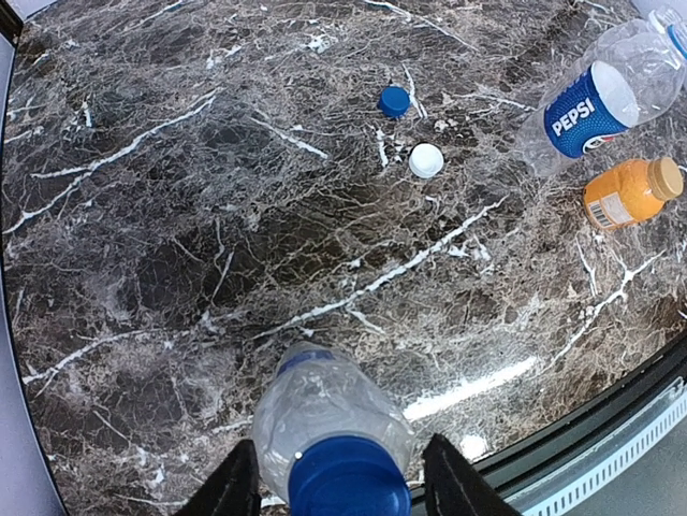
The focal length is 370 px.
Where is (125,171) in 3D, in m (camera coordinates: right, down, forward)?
(-0.205, -0.086, 0.314)

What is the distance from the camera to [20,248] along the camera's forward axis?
0.956ft

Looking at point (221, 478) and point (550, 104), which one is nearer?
point (221, 478)

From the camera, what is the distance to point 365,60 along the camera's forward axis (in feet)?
1.16

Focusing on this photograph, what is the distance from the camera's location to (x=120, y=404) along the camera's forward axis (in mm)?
281

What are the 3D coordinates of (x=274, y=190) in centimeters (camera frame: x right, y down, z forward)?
(-5.4, -6.1, 32.3)

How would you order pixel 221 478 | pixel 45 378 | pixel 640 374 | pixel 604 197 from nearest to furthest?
pixel 221 478 < pixel 45 378 < pixel 604 197 < pixel 640 374

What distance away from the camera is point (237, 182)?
32.1 cm

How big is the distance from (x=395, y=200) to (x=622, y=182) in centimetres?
23.6

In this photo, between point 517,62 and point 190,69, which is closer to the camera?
point 190,69

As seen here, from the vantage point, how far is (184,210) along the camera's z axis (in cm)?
31.3

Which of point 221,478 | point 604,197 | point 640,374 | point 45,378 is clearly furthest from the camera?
point 640,374

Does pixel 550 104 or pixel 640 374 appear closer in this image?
pixel 550 104

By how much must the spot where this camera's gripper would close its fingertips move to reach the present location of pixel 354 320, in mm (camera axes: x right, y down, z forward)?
(14, -2, 219)

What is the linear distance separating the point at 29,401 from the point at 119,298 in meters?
0.17

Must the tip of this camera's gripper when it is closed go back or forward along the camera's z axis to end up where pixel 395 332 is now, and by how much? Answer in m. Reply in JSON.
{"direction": "forward", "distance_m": 0.221}

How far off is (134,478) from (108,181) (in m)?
0.29

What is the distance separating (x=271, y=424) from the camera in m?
0.12

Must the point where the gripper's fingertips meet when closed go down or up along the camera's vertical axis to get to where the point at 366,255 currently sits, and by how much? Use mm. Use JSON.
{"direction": "up", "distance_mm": 58}

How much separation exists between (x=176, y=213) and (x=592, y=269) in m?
0.43

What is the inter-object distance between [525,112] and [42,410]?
61.6cm

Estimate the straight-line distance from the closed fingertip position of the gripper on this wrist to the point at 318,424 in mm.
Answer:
16

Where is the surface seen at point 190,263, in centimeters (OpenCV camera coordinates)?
(-12.7, 0.4, 30.7)

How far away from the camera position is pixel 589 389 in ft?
1.05

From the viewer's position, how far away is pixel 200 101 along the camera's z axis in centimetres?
33.0

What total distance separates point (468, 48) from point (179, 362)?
456 mm

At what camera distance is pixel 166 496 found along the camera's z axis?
0.27 m
